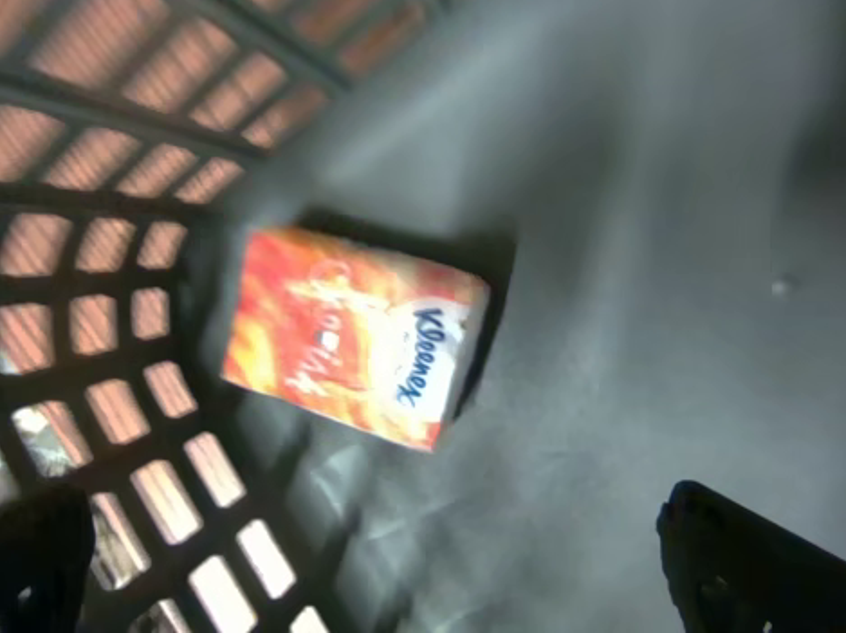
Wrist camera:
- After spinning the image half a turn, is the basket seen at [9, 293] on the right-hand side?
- Yes.
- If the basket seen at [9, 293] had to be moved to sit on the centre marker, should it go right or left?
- Right.
